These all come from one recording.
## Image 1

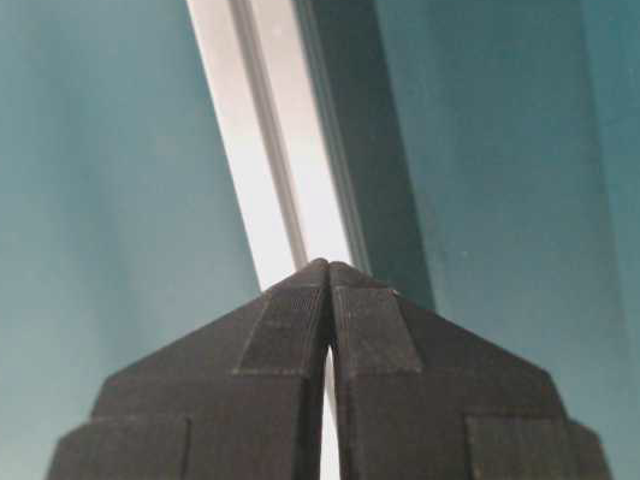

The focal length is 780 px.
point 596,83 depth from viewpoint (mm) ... 265
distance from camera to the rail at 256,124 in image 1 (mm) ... 226
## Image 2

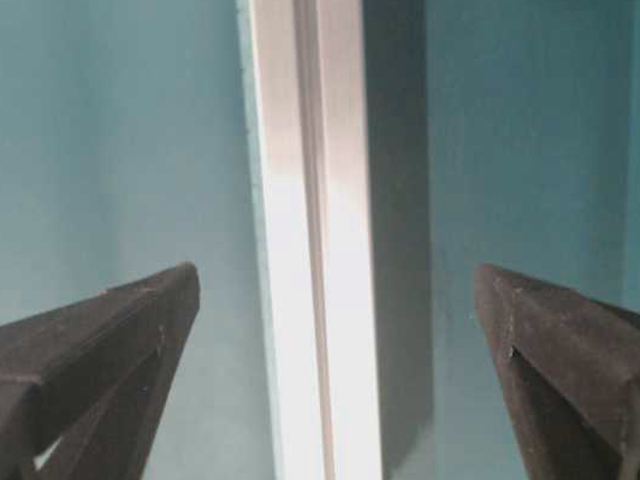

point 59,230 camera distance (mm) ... 277
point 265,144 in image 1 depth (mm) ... 227
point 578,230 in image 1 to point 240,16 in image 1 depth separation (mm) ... 58
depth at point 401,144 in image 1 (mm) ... 277
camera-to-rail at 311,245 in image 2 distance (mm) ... 228
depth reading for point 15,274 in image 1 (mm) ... 301
